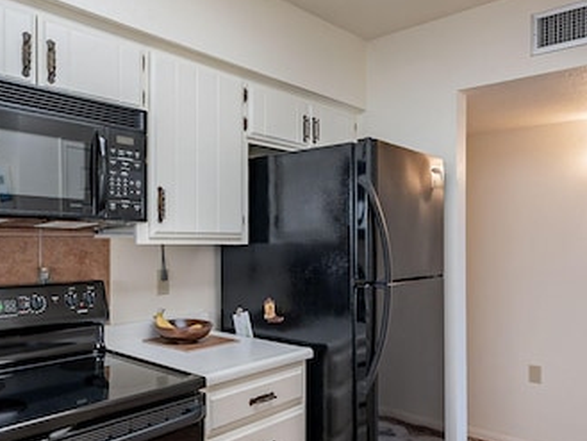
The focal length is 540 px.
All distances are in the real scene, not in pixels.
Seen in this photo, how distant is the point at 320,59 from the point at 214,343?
154 centimetres

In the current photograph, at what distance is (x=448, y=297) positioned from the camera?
286 cm

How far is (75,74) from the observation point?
1.75 meters

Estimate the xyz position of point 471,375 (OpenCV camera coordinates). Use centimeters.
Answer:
(120, 108, 392)

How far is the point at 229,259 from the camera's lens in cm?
258

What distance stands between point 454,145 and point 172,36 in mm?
1546

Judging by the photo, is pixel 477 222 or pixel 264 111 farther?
pixel 477 222

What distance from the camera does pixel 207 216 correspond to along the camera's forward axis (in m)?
2.21

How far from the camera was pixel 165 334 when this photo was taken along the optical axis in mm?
2147

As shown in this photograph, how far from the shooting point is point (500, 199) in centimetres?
386

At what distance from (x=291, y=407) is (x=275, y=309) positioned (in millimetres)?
433

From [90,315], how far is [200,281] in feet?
2.22

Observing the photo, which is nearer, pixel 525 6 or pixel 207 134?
pixel 207 134

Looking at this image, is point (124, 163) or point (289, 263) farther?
point (289, 263)

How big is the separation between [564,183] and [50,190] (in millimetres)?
3121

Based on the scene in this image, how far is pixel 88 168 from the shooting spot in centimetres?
168

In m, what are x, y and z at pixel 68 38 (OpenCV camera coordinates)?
(-0.76, -0.61, 1.74)

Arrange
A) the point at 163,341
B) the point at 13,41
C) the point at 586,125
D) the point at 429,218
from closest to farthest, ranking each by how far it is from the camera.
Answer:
the point at 13,41 → the point at 163,341 → the point at 429,218 → the point at 586,125

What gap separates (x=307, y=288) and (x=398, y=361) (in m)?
0.49

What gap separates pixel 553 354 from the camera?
11.9 ft

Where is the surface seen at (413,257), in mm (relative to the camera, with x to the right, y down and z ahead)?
(505, 166, 2458)

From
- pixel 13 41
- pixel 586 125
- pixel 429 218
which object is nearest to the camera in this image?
pixel 13 41

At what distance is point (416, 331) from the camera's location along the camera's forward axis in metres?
2.50
